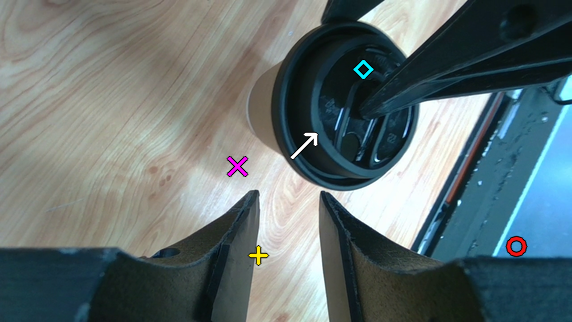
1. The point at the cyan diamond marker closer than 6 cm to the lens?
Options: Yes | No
No
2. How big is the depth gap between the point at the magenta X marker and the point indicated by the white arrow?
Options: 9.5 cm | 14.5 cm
9.5 cm
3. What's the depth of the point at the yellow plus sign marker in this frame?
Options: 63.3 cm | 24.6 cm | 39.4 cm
24.6 cm
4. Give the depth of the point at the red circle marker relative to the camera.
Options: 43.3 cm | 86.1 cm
43.3 cm
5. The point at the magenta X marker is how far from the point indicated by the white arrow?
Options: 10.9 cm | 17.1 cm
10.9 cm
